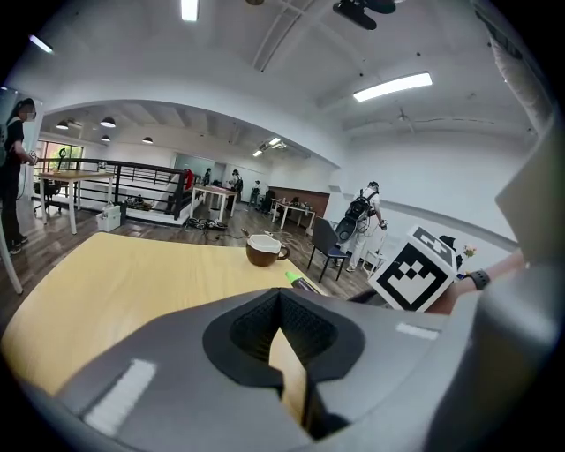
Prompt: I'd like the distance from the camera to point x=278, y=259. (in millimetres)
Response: 415 millimetres.

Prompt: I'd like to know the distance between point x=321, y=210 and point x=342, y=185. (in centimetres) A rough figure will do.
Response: 120 centimetres.

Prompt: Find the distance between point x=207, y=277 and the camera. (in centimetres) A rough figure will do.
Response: 24 centimetres.

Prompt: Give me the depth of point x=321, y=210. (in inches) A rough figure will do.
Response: 176 inches.

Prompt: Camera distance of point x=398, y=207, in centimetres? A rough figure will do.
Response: 237 centimetres.

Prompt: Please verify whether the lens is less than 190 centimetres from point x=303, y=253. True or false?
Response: False.

